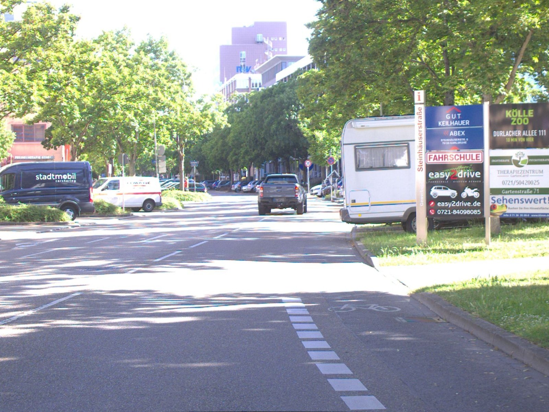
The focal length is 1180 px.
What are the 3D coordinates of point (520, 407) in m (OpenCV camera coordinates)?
(1.70, 1.37, 8.12)

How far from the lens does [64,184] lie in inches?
1865

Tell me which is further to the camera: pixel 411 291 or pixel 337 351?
pixel 411 291

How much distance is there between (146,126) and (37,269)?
47521mm

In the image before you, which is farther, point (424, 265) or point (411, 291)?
point (424, 265)

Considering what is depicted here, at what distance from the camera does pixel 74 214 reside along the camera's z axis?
46217 millimetres

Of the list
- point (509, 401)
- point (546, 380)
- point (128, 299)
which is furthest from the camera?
point (128, 299)

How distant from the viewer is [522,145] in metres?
23.2

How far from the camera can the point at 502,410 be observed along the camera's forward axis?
799 centimetres

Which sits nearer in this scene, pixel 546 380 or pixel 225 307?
pixel 546 380

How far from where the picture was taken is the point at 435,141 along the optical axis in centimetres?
2397

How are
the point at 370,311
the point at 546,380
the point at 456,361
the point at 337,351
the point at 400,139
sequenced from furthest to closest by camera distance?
the point at 400,139 → the point at 370,311 → the point at 337,351 → the point at 456,361 → the point at 546,380

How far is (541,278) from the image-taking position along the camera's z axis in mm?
16379

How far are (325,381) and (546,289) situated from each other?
6.36 m

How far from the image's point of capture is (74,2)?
43.7 meters

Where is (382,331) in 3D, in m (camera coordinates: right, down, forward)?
(1.11, 1.29, 12.18)

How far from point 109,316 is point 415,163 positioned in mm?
16248

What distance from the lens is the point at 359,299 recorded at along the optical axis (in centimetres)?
1549

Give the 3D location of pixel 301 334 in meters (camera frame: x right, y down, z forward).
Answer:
(0.28, 1.30, 11.96)

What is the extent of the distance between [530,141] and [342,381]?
14.9m

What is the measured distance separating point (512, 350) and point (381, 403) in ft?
8.89

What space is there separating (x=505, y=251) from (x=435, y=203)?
2.04 m

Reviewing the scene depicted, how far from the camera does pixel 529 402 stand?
8379mm
